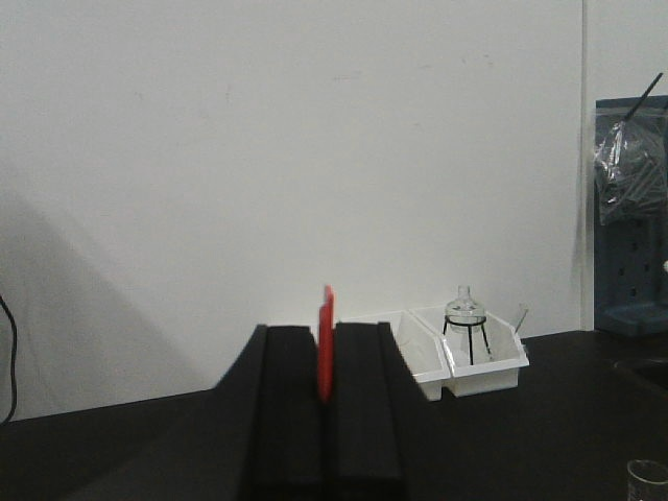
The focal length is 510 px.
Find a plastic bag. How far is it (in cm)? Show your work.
Location: (629, 161)
Edge pixels: (628, 121), (634, 218)
Size in the image = √((634 - 628)² + (218 - 121)²) = 97 px
Physical size ≈ 22.0 cm
Distance = focal length × physical size / size in the image = 510 × 22.0 / 97 = 115.7 cm
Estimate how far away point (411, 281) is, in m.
1.153
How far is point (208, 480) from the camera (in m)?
0.066
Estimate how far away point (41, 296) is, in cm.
99.9
